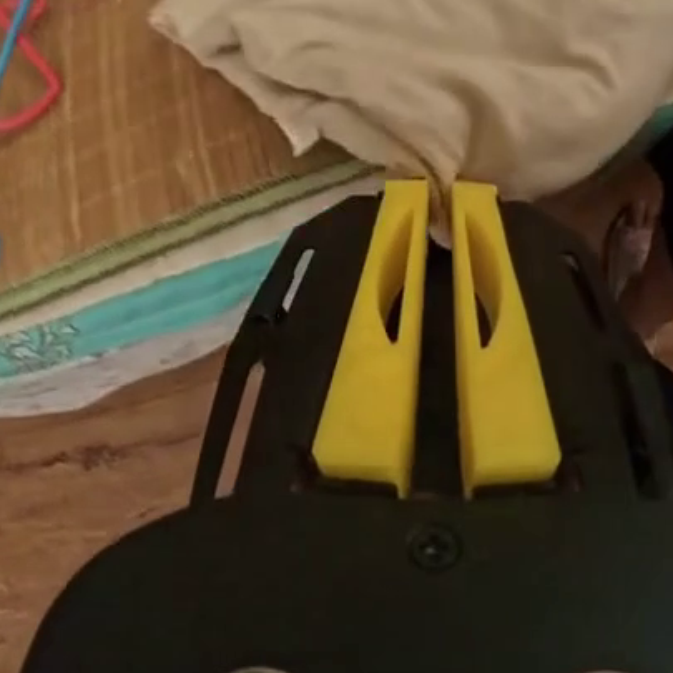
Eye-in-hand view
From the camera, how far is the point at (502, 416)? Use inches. 2.8in.
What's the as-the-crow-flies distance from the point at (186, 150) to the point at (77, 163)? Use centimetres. 7.8cm.
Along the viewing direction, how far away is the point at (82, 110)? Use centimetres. 25.3cm.
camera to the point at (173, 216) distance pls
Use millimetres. 237mm.
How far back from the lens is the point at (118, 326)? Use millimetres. 273mm.
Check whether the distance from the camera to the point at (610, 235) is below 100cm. Yes.
